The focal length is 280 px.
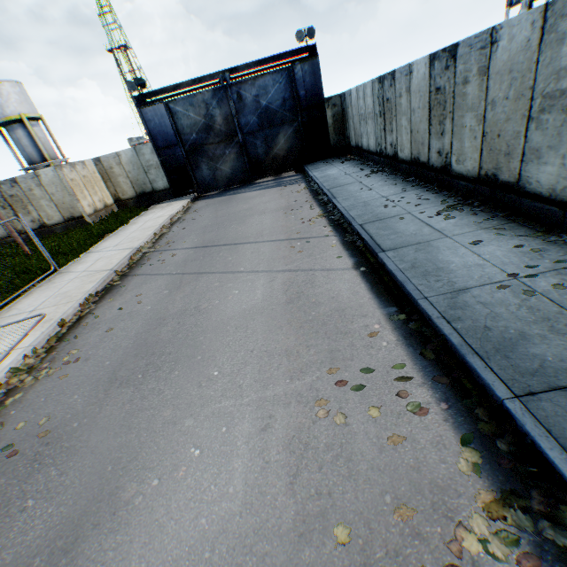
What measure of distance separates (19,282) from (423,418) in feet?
42.9

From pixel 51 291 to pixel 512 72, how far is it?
12.7 meters

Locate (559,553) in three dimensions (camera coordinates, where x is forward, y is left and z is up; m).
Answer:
(2.00, -1.95, -1.91)

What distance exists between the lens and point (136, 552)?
2.60 metres

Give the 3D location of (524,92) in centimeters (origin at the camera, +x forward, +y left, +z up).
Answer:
(513, -437, 345)

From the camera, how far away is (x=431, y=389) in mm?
3295

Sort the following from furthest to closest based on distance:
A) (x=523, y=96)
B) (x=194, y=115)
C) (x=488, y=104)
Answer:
(x=194, y=115) > (x=488, y=104) > (x=523, y=96)

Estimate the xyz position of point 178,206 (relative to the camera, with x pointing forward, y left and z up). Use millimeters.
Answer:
(16531, 6122, 4469)

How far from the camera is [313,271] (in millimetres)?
6406

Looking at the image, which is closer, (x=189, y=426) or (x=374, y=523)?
(x=374, y=523)

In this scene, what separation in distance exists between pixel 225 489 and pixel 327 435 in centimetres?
118

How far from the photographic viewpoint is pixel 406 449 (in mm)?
2809

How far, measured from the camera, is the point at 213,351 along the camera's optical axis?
4809mm

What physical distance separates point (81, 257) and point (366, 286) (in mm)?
11709

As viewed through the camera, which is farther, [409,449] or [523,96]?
[523,96]

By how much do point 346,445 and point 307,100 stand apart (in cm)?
1930

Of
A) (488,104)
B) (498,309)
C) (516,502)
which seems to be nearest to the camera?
(516,502)

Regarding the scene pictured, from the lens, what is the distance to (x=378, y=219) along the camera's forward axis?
25.1 feet

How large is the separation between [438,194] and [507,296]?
5.18m

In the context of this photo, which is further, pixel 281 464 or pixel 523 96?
pixel 523 96

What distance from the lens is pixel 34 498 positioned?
328 centimetres

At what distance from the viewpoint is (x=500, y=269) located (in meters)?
4.57

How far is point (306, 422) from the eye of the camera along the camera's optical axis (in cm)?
331
